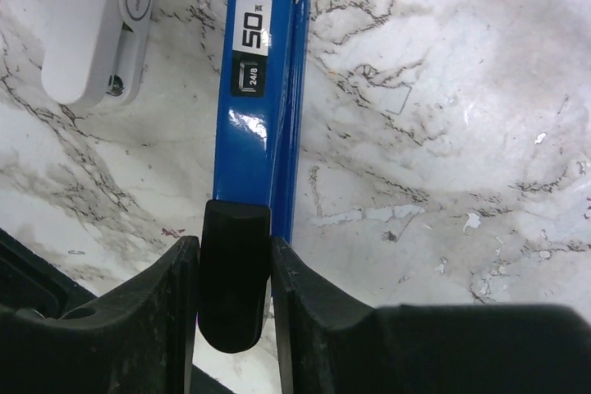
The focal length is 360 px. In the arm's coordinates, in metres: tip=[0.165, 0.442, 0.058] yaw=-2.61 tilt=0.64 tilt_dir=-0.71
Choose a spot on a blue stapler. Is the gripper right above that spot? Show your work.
Blue stapler: at (249, 213)
Going straight down, the gripper lands at: (234, 244)
Gap right in the image ≈ 0.009 m
Gap up in the image ≈ 0.018 m
Image right, in the arm's axes = (cos(yaw), sin(yaw)) = (cos(-2.61), sin(-2.61)) = (-0.862, -0.507)
Image up, in the arm's axes = (-sin(yaw), cos(yaw)) = (0.507, -0.862)
Move = gap right · image right + gap up · image up = 0.009 · (-0.862, -0.507) + 0.018 · (0.507, -0.862) = (0.001, -0.020) m
Target = tip + move = (0.165, 0.442) + (0.001, -0.020) = (0.166, 0.422) m
Distance to move = √(0.001² + (-0.020)²) = 0.02002 m
Lined up (within 0.02 m)? 0.02002 ≥ 0.02, so no
